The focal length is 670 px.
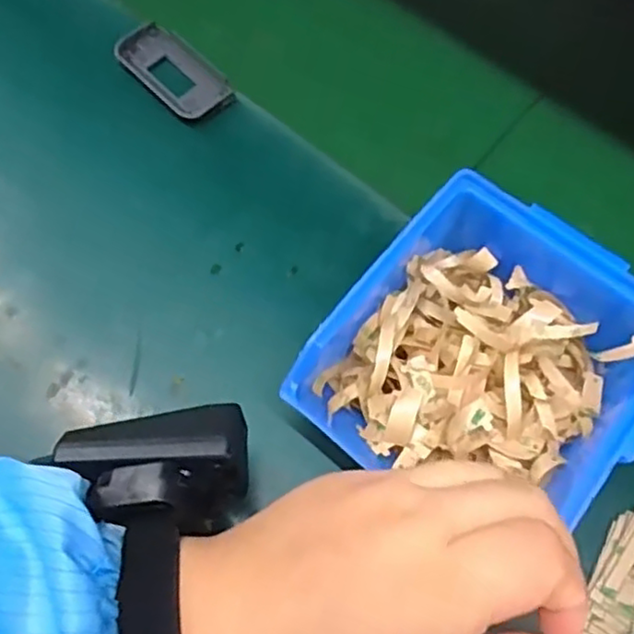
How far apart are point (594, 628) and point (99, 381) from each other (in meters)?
0.248

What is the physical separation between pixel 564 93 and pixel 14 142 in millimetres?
617

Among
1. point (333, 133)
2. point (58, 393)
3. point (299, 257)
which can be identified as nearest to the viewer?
point (58, 393)

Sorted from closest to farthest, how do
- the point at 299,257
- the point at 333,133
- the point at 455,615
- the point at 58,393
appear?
the point at 455,615, the point at 58,393, the point at 299,257, the point at 333,133

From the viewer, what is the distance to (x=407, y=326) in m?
0.314

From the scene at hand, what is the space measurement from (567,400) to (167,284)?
0.661 ft

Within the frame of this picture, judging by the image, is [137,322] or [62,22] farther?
[62,22]

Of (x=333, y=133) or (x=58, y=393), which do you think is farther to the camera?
(x=333, y=133)

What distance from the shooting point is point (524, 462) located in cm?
29.4

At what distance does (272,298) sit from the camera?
1.137ft

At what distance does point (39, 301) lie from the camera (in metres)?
0.337

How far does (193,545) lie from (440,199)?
0.590 feet

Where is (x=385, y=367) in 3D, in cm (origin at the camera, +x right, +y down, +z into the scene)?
(3.0, 2.2, 30.0)

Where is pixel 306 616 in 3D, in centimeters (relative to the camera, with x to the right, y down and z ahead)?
(-0.3, 8.6, 19.4)

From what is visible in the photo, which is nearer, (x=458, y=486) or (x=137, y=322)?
(x=458, y=486)

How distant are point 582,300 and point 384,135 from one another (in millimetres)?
158

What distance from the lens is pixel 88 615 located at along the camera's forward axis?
7.68 inches

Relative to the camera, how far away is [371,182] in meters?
0.387

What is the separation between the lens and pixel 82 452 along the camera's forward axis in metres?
0.248

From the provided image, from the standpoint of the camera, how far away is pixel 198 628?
0.678 feet

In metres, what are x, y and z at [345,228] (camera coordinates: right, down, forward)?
(0.015, -0.049, 0.368)

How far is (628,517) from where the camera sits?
0.314 metres

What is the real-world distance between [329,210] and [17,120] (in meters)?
0.189
